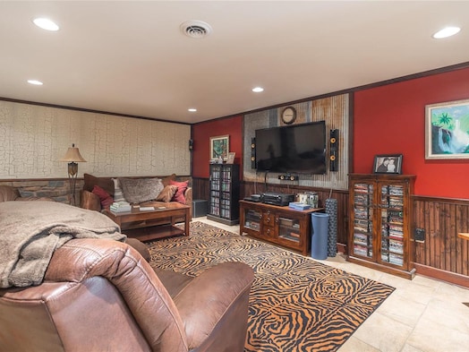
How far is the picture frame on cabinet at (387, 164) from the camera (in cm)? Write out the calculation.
Edge pixels: (373, 164), (402, 164)
Actual span ≈ 34.9 cm
Span in pixels = 402 − 373 = 29 px
Focal length ≈ 250 px
Distance from the camera = focal length × actual span ÷ span in pixels = 250 × 34.9 ÷ 29 = 300.9 cm
